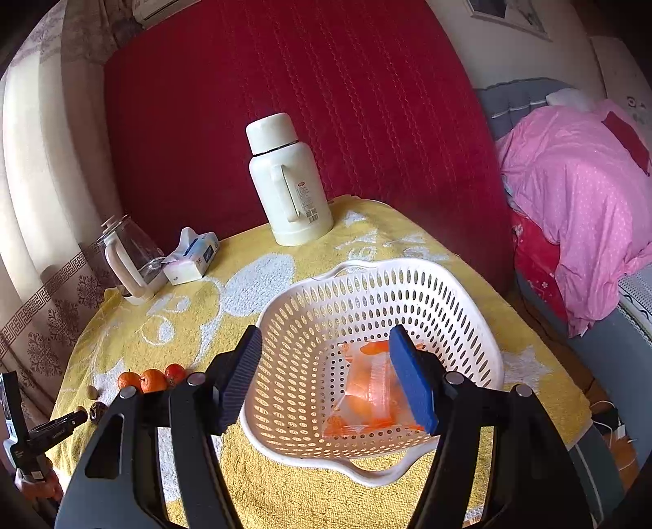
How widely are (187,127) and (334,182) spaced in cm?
68.2

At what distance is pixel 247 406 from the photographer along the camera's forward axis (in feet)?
0.457

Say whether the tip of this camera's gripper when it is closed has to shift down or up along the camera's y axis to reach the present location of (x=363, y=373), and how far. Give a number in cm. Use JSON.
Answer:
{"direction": "down", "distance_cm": 3.7}

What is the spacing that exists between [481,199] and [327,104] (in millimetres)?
757

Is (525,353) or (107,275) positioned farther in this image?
(107,275)

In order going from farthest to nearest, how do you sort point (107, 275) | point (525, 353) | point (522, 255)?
1. point (522, 255)
2. point (107, 275)
3. point (525, 353)

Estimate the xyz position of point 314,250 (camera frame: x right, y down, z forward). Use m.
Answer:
(-0.014, -0.028, 0.418)

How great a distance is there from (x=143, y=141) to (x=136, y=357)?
40.73 inches

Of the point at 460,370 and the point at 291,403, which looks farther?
the point at 291,403

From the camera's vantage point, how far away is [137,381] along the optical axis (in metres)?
0.235

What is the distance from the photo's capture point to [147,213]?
0.943m

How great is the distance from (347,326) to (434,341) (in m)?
0.085

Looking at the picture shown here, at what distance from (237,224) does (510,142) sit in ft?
4.641

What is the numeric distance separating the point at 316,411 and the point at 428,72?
120.8 cm

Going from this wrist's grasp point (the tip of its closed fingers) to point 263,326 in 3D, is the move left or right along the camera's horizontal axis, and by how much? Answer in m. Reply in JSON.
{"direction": "left", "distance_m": 0.051}

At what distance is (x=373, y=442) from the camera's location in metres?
0.151

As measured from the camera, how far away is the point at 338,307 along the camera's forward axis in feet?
0.777

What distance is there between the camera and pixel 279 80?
0.792m

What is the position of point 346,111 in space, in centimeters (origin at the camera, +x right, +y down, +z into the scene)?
(9.2, -60.6, 83.7)

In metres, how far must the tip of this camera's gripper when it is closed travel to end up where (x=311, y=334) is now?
0.114

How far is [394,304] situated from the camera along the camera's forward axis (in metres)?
0.229

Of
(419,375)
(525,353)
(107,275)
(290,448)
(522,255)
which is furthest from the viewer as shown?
(522,255)

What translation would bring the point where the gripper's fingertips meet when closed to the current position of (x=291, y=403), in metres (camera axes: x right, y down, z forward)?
(-0.026, 0.074, 0.052)

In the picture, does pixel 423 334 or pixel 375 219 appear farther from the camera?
pixel 375 219

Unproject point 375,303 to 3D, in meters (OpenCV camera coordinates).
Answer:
(0.050, 0.035, 0.231)

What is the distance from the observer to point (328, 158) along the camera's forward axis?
893mm

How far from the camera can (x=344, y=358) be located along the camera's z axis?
0.747 feet
